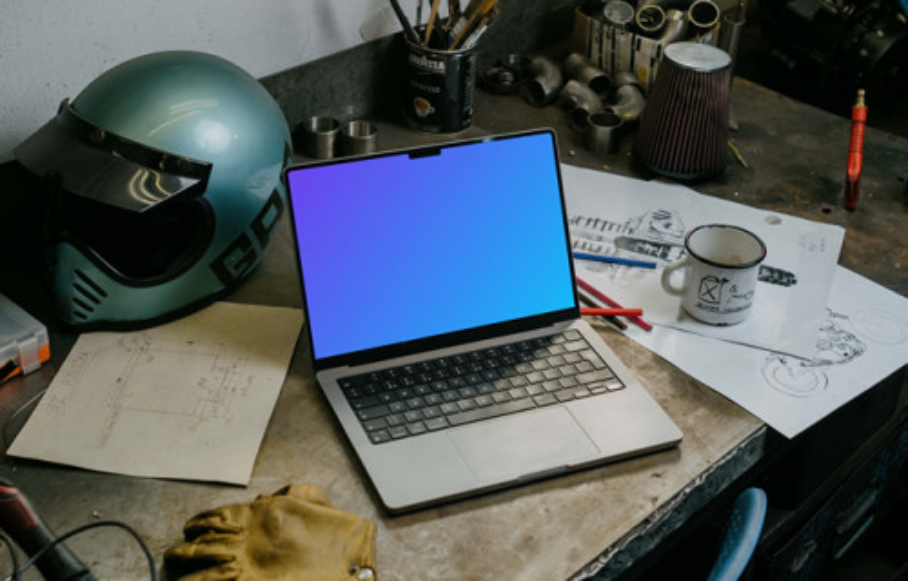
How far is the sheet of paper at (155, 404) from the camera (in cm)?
94.3
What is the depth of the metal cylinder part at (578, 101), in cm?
151.1
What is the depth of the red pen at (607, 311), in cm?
108.1
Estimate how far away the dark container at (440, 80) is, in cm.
140.3
